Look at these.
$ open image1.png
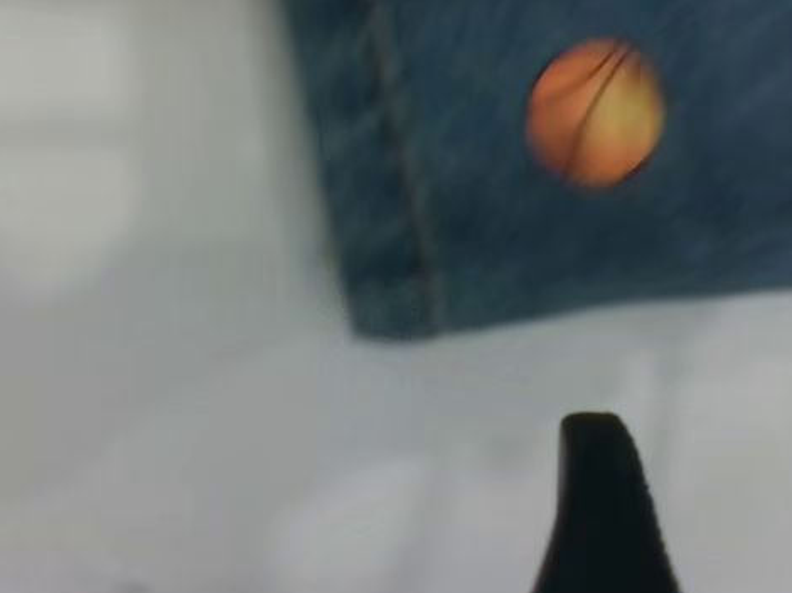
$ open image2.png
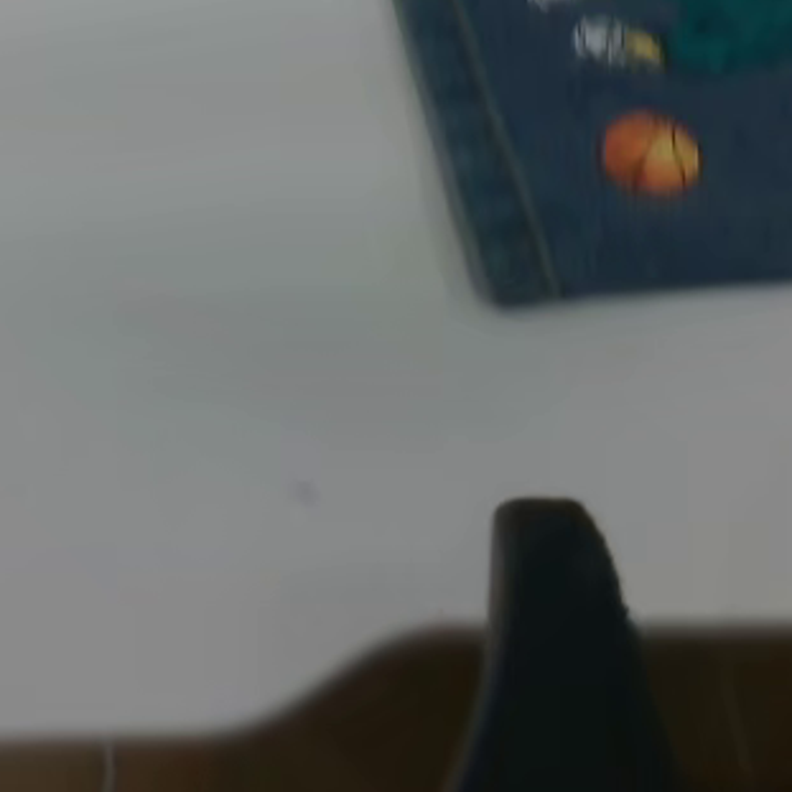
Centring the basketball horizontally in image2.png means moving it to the left.
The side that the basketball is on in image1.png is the right.
